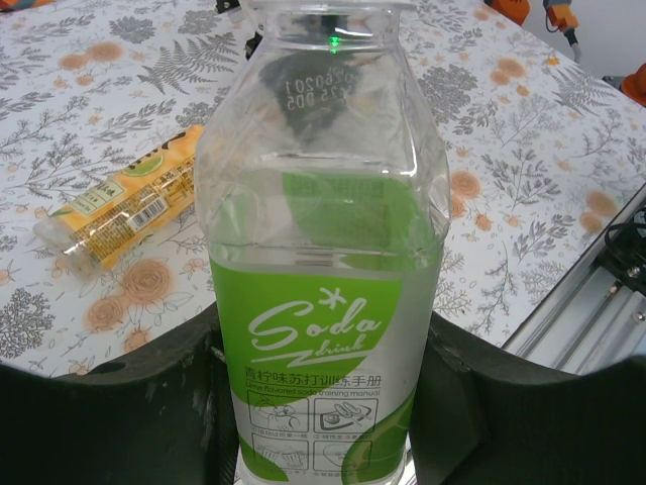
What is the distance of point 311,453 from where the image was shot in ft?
0.33

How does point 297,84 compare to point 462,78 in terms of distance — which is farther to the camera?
point 462,78

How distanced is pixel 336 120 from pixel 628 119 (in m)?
0.71

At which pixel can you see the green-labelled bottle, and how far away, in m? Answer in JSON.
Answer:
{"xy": [321, 243], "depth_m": 0.080}

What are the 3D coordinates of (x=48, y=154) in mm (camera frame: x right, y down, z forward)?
(-286, -94, 414)

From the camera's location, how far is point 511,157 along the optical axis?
51.2cm

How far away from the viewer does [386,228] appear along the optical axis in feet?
0.26

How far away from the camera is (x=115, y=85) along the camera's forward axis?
1.572 ft

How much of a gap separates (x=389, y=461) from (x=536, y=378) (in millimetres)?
56

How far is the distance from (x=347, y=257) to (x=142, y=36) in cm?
58.7

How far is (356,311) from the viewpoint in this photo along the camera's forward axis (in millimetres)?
84

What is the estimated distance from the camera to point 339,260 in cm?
8.0

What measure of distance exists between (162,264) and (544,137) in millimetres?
518

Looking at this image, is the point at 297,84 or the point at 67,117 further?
the point at 67,117

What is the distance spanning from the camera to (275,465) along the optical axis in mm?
104

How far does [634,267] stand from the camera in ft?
1.41

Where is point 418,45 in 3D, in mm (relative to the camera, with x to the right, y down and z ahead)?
(155, -308, 613)

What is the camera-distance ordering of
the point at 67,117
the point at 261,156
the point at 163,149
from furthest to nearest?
the point at 67,117, the point at 163,149, the point at 261,156
